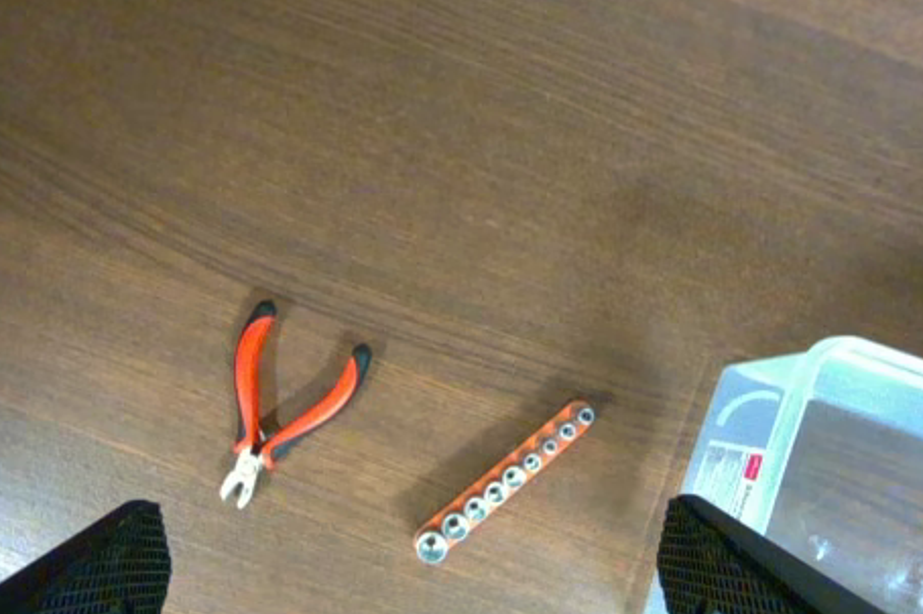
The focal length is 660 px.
State whether the container at (875, 458) lies to the right or left of the pliers at (261, 452) as seen in the image.
Answer: right
Can you tell me which way the gripper should slide sideways to line up with the orange socket rail at (523, 464)?
Answer: right
Picture the gripper moving 100 millimetres forward the way it points: would its fingertips end up past the pliers at (261, 452)? True or false?
Answer: false
